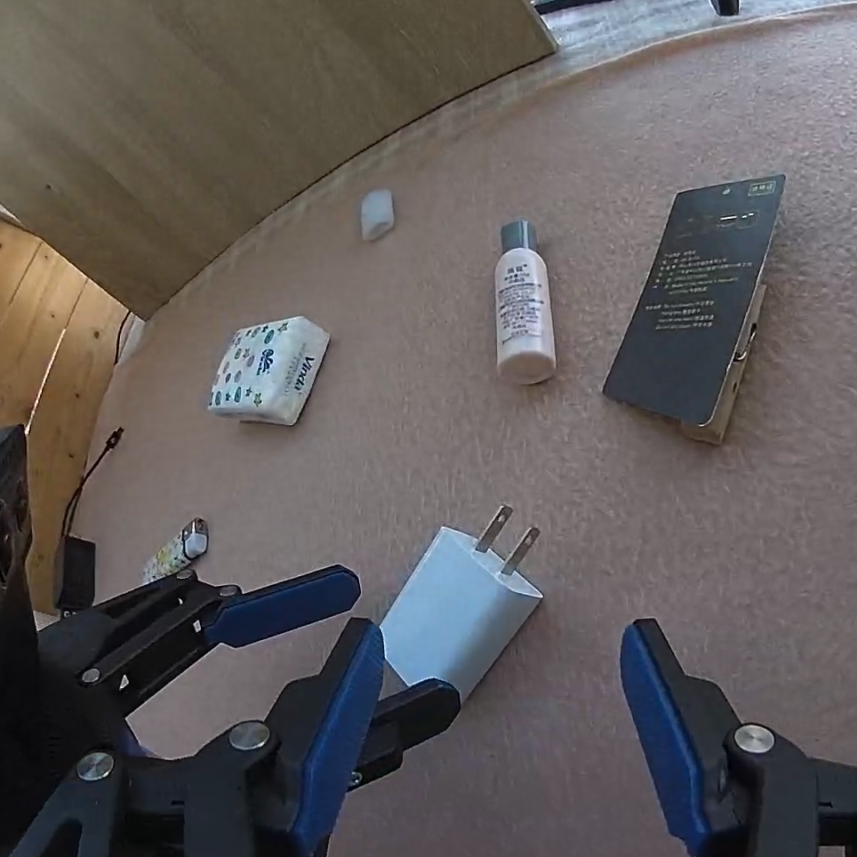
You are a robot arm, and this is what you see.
Looking at the frame, which way is the white charger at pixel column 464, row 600 from the small bottle, up or down? -> Down.
Is the small bottle narrow enough relative to a 4.4 cm gripper opening? -> Yes.
